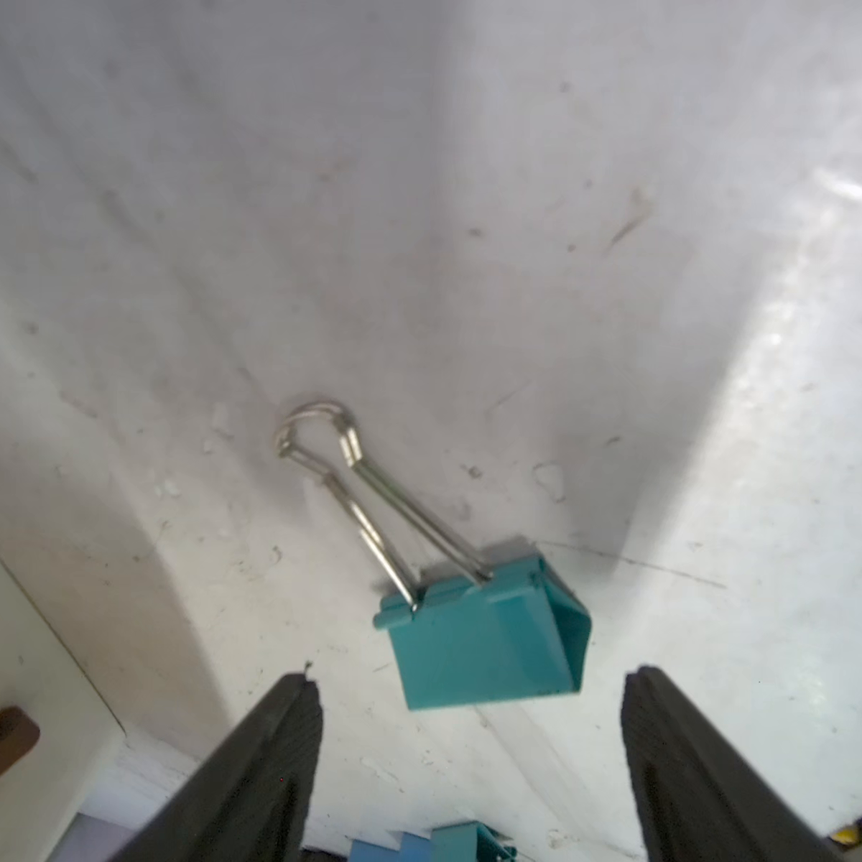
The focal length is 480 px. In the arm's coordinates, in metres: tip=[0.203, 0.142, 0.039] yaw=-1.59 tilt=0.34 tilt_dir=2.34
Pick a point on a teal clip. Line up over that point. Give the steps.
Teal clip: at (483, 635)
Going straight down, the gripper lands at: (491, 599)
Gap right in the image ≈ 0.000 m
Gap up in the image ≈ -0.010 m
Image right, in the arm's axes = (cos(yaw), sin(yaw)) = (cos(-1.59), sin(-1.59)) = (-0.019, -1.000)
Image up, in the arm's axes = (-sin(yaw), cos(yaw)) = (1.000, -0.019)
Move = gap right × image right + gap up × image up = 0.000 × (-0.019, -1.000) + (-0.010) × (1.000, -0.019) = (-0.010, 0.000) m
Target = tip + move = (0.203, 0.142) + (-0.010, 0.000) = (0.193, 0.142) m
Length of the move = √((-0.010)² + 0.000²) = 0.010 m
Lined up to begin with (within 0.02 m)? 0.010 < 0.02, so yes
